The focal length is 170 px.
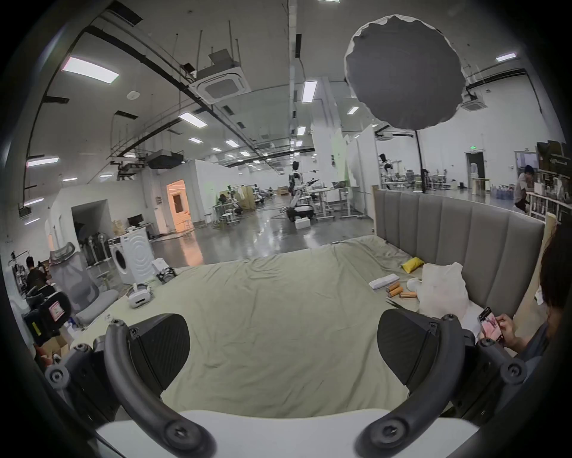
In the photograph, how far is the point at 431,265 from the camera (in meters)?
0.444

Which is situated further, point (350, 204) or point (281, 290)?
point (350, 204)

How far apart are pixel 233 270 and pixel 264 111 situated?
782.4 centimetres

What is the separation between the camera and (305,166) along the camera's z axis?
6.997 meters

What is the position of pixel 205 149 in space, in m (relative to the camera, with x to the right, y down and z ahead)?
(-3.731, -3.689, 6.705)

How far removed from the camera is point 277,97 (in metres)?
5.658

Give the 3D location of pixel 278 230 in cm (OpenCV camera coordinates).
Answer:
(-18.3, 2.1, 397.8)

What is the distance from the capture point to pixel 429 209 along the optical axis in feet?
1.934

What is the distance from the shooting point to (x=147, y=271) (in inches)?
86.03

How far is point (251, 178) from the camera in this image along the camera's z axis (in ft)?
24.002

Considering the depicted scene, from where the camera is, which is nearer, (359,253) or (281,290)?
(281,290)

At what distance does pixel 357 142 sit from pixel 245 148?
18.515 feet

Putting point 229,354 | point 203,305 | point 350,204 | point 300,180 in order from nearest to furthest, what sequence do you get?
point 229,354
point 203,305
point 300,180
point 350,204

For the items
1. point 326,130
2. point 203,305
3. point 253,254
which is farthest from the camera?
point 326,130

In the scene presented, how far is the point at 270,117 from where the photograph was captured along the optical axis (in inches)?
261.85

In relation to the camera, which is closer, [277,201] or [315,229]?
[315,229]

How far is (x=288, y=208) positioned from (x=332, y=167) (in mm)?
2554

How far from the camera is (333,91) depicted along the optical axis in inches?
206.72

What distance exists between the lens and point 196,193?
21.146 ft

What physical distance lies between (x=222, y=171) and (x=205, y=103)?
3768 mm

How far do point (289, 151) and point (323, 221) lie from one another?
455.7cm

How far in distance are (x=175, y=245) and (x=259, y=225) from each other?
266.3cm

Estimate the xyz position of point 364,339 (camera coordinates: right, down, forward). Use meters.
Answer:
(0.245, 0.343, 0.422)
